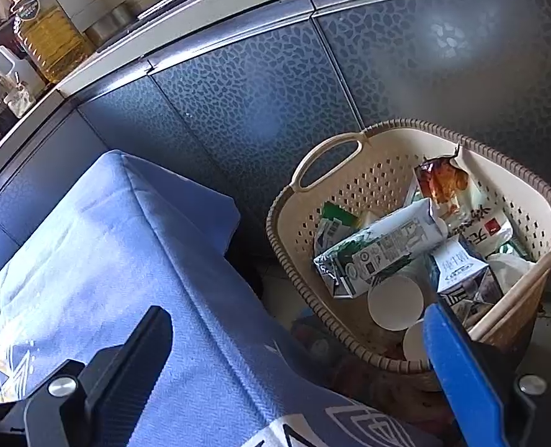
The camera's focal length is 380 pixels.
In camera coordinates, the spot at pixel (377,16) has a depth of 0.385 m.
The depth of the spot at pixel (349,150) exceeds that of the spot at pixel (527,56) by 0.266 m.
Of the spot at pixel (353,432) and the spot at pixel (32,440), the more distant from the viewpoint is the spot at pixel (353,432).
Along the camera's viewing axis, the spot at pixel (426,294) is 0.320 m out.
The Euclidean distance from the spot at pixel (353,432) to the spot at pixel (349,150) measures 0.469 m.
The real-world distance between the spot at pixel (527,56) and the spot at pixel (377,16) is approximately 0.179 m.
The distance from the camera to the spot at pixel (220,70) is 0.577 m.
The segment joining the spot at pixel (426,294) and the spot at pixel (32,440) has a length of 0.323 m.
